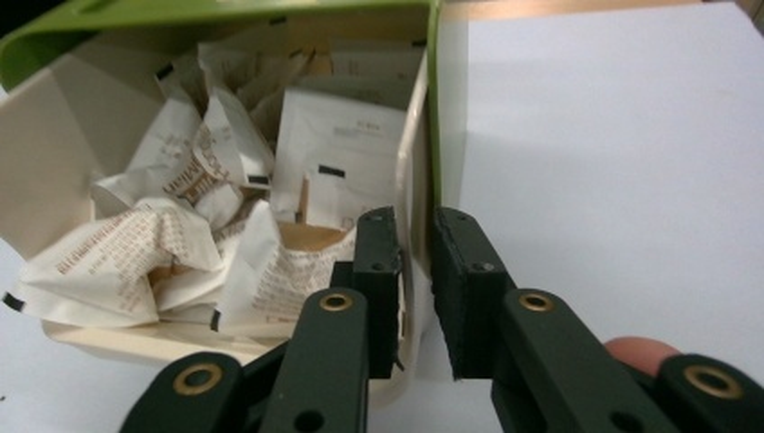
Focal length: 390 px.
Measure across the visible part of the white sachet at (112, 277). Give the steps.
Physical span ≈ 3.2 cm
Endpoints: (90, 224), (132, 324)
Span in the image = √((132 − 90)² + (324 − 224)²) = 108 px
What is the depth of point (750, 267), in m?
0.17
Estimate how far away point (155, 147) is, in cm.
15.1
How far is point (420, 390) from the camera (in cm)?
16.0
